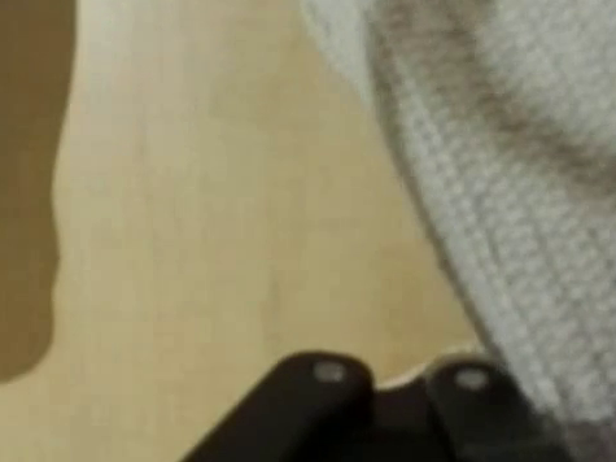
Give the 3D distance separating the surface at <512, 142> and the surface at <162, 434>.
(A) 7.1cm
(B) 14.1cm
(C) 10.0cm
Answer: (B) 14.1cm
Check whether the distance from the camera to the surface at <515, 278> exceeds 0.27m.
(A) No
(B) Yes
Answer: (A) No
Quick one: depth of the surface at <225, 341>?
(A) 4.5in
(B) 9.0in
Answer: (B) 9.0in
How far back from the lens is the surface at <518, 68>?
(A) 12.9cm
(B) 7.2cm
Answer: (A) 12.9cm
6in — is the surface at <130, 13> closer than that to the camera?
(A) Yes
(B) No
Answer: (B) No
